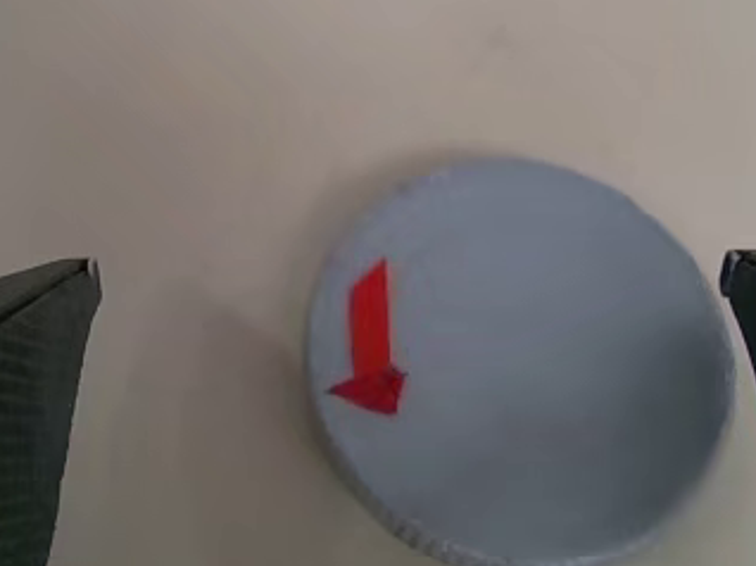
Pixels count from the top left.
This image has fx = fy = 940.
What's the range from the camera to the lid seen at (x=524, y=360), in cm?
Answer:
Its depth is about 11.0 centimeters.
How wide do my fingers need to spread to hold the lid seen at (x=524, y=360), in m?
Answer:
I'd estimate 0.049 meters.
